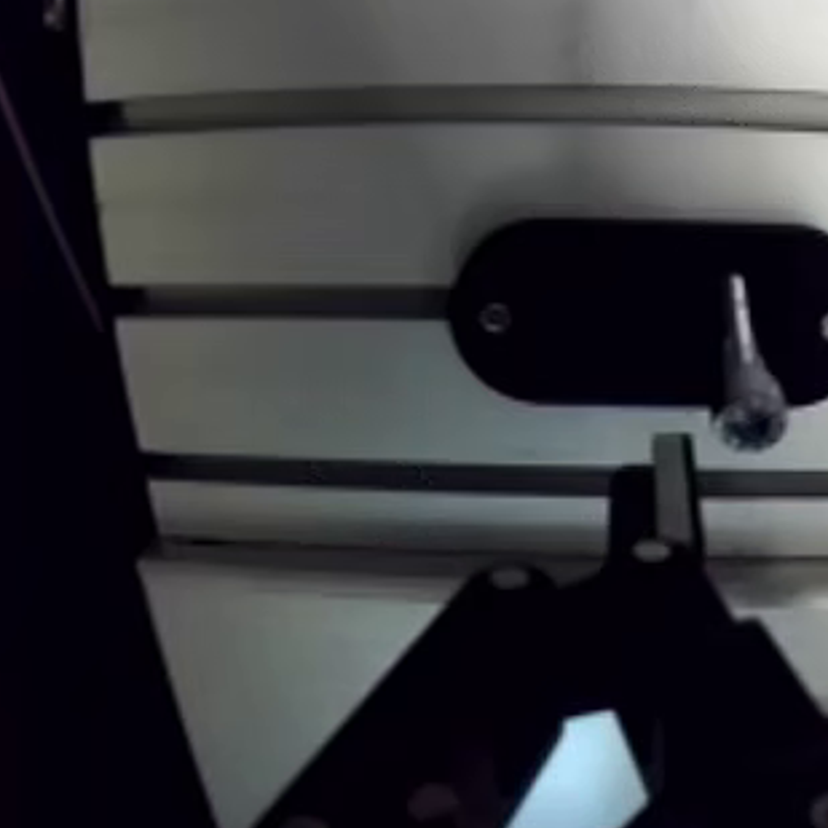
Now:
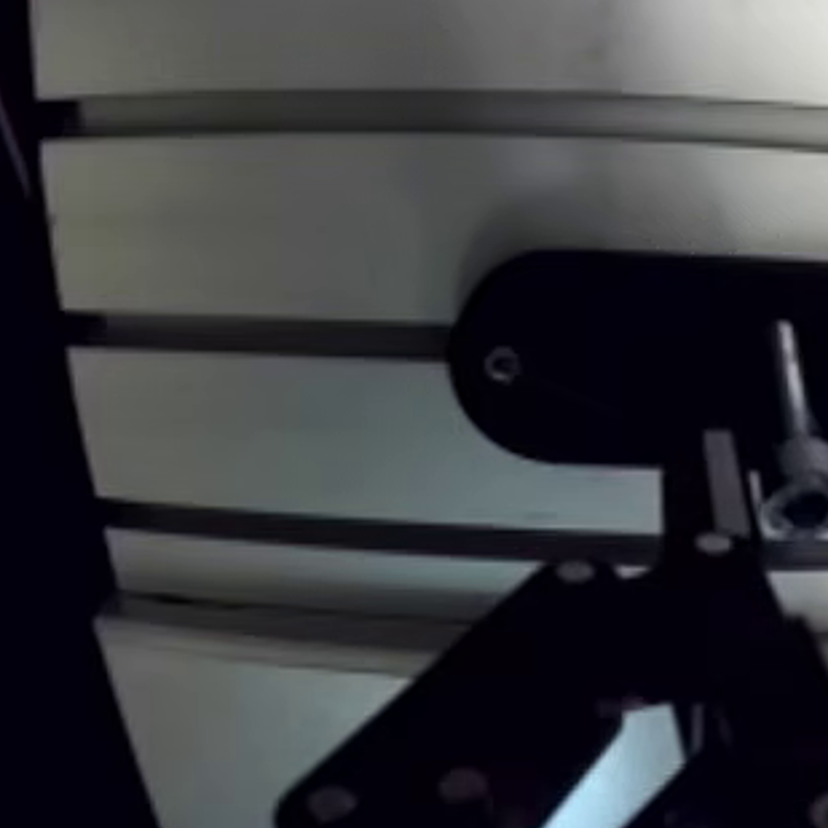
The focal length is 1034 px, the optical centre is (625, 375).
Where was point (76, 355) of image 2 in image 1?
[122, 323]
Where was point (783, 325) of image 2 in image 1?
[735, 278]
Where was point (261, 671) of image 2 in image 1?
[288, 602]
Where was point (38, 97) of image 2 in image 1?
[87, 100]
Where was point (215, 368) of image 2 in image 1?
[246, 332]
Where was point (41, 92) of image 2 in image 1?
[89, 95]
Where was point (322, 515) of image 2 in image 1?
[342, 460]
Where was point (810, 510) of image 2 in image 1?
[753, 428]
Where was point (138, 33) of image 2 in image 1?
[174, 43]
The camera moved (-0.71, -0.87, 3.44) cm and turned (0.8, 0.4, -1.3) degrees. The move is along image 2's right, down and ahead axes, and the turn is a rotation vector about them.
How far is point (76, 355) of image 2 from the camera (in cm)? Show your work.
In image 1: (122, 323)
Lens distortion: too large to triangulate
Depth ≈ 22.0 cm
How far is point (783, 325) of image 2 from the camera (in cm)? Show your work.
In image 1: (735, 278)
Lens distortion: small
With the camera's turn undone = (735, 278) rotated by (-0.8, -0.4, 1.3) degrees = (730, 295)
Shift in x = 730 - 783 = -53 px
Pixels from centre = 730 - 625 = 105 px
Depth = (focal length · move right - pixels from centre · move ahead) / shift = (1034 · (-0.71) - 105 · 3.44) / (-53) = (-734.14 - 361.2) / (-53) = -1095.34 / (-53) = 20.7 cm
